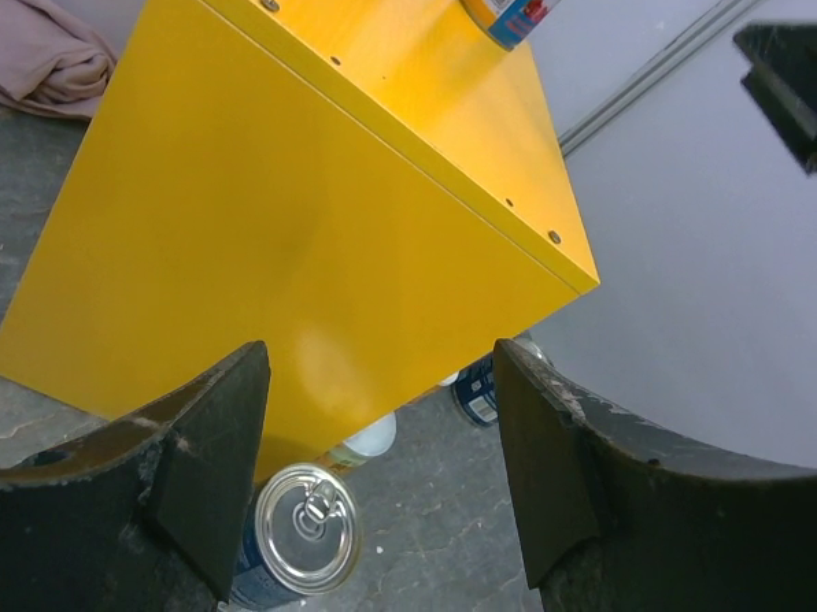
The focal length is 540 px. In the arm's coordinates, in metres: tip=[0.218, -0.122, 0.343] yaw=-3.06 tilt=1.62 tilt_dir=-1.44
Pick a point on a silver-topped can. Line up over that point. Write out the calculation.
Silver-topped can: pixel (300, 540)
Spot straight below the gripper: (51, 597)
Offset right in the picture ≈ 0.115 m
Offset up in the picture ≈ 0.030 m
Picture right, in the arm's axes = (cos(yaw), sin(yaw)) = (cos(-3.06), sin(-3.06)) = (-0.997, -0.082)
Picture up, in the arm's axes = (-sin(yaw), cos(yaw)) = (0.082, -0.997)
Move = offset right * picture right + offset up * picture up = 0.115 * (-0.997, -0.082) + 0.030 * (0.082, -0.997) = (-0.112, -0.039) m
Goal = tip + move = (0.218, -0.122) + (-0.112, -0.039) = (0.106, -0.161) m
Length of the move = sqrt((-0.112)^2 + (-0.039)^2) = 0.119 m
Lined up before moving (within 0.02 m)? 0.119 >= 0.02, so no
